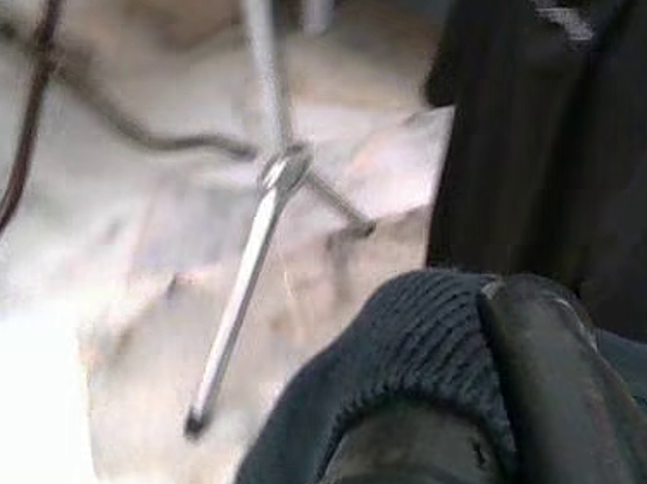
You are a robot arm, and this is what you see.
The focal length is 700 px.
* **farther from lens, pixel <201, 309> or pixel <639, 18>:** pixel <201, 309>
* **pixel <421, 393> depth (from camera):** 63 millimeters
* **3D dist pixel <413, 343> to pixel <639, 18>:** 381 millimeters
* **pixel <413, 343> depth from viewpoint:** 69 millimeters
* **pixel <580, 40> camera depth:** 420 millimeters
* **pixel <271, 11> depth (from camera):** 744 millimeters
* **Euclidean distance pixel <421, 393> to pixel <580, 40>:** 411 millimeters
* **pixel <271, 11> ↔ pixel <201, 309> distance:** 504 millimeters
